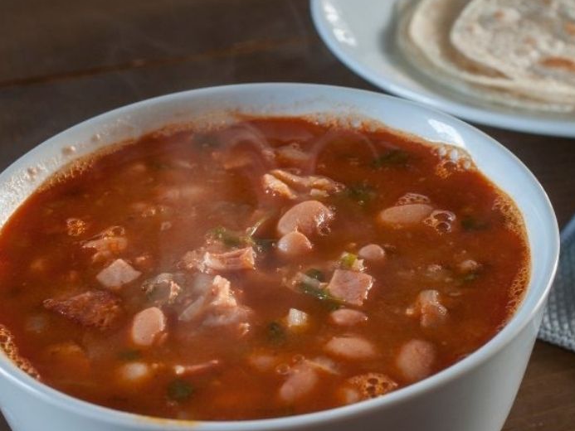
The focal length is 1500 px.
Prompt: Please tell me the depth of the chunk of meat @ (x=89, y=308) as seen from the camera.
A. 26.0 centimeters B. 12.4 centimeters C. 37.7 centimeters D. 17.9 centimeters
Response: C. 37.7 centimeters

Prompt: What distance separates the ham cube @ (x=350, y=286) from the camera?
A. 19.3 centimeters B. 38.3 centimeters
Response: B. 38.3 centimeters

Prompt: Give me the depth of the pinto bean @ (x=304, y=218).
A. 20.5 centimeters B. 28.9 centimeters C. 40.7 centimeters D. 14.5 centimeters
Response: C. 40.7 centimeters

